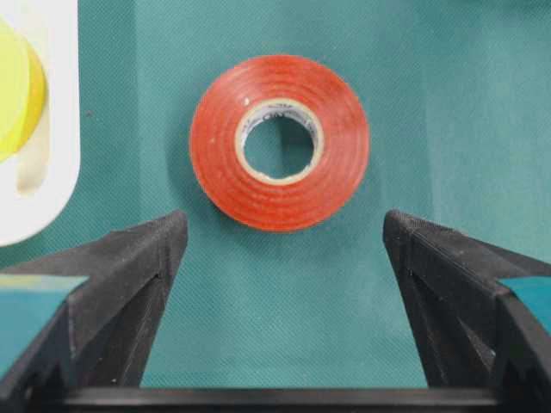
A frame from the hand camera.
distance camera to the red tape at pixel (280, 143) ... 0.244 metres.
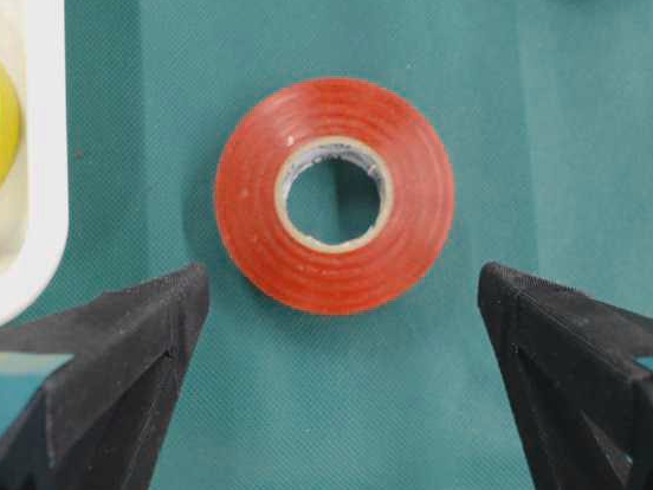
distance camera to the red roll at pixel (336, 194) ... 0.250 metres.
